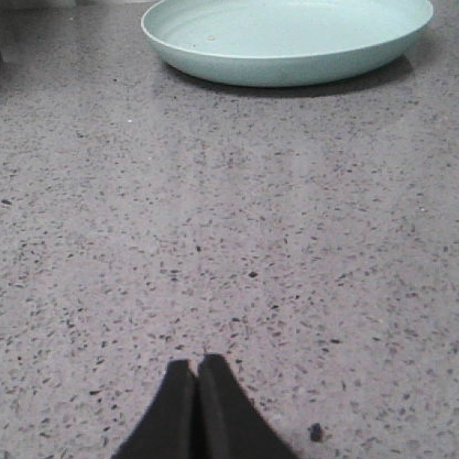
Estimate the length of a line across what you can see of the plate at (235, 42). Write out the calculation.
True size ~ 16.5 cm
Edge pixels: (151, 42), (413, 42)
Size in the image = 413 - 151 = 262 px
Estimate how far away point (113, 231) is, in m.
0.23
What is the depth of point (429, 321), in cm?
18.2
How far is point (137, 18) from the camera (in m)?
0.50
